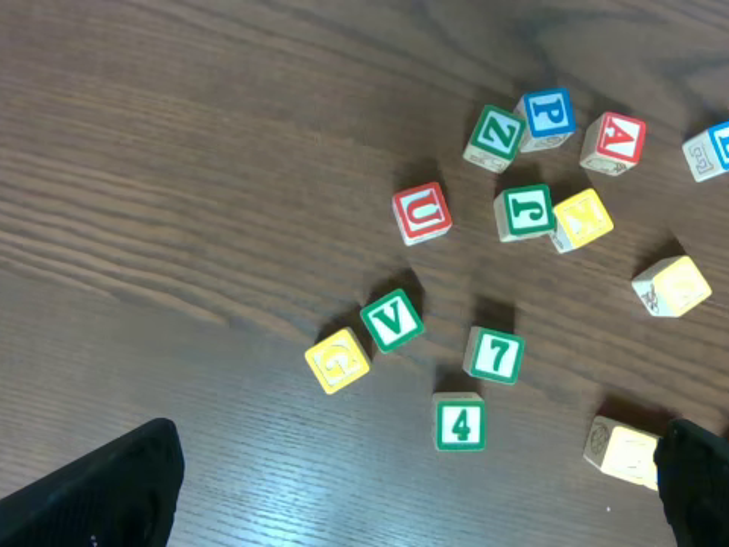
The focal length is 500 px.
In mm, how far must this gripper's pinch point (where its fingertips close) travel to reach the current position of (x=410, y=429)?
244

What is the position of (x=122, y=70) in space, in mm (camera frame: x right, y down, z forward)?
(-165, -140, 356)

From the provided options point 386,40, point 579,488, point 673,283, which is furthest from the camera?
point 386,40

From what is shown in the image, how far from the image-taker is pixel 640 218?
32.9 centimetres

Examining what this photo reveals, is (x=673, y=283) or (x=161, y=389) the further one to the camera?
(x=161, y=389)

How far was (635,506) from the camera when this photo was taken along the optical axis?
316 millimetres

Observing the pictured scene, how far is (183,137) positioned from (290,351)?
164mm

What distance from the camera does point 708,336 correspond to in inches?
12.62

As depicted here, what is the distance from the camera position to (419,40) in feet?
1.136

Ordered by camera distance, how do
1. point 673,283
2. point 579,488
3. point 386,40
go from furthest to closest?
point 386,40 > point 579,488 > point 673,283

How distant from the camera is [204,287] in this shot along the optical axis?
1.120ft

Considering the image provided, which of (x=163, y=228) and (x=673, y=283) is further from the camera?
(x=163, y=228)

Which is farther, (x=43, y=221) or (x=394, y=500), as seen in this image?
(x=43, y=221)

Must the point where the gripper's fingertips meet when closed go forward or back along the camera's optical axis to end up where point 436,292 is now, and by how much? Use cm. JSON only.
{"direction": "forward", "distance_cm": 23.8}

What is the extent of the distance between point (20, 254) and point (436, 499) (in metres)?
0.320

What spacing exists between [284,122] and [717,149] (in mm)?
290

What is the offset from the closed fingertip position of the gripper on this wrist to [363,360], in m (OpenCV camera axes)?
(-0.009, 0.019, 0.207)

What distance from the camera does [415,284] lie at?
33.4 centimetres

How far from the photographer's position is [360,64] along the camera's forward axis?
347 millimetres

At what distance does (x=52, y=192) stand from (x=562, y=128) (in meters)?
0.341

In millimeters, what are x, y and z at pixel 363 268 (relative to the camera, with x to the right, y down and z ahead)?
(0, -4, 337)

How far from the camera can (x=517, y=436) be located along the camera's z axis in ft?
1.060

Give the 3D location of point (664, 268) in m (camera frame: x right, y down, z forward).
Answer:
(0.193, -0.003, 0.298)

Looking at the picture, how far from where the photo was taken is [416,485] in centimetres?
32.5

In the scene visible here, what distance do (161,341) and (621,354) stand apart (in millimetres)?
311

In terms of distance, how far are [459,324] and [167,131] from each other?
0.238m

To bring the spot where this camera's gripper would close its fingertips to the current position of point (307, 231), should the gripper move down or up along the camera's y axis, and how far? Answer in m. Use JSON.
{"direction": "up", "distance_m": 0.062}
